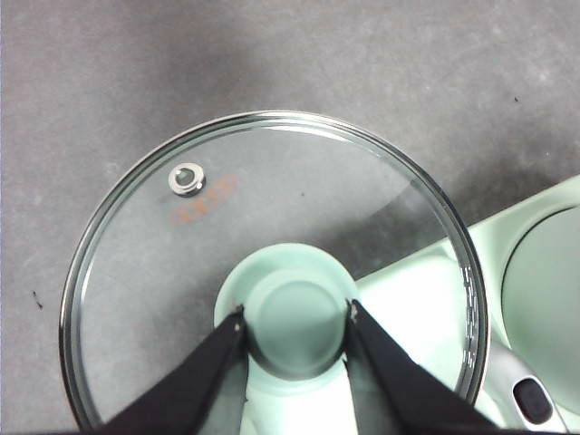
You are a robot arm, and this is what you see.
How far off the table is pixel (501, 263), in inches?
2.3

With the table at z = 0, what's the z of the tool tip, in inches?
9.0

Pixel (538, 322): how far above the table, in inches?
3.8

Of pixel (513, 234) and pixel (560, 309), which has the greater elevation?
pixel (560, 309)

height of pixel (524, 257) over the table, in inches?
2.7

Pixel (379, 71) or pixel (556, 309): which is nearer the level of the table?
pixel (379, 71)

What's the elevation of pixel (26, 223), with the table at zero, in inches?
0.0

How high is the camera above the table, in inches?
14.0

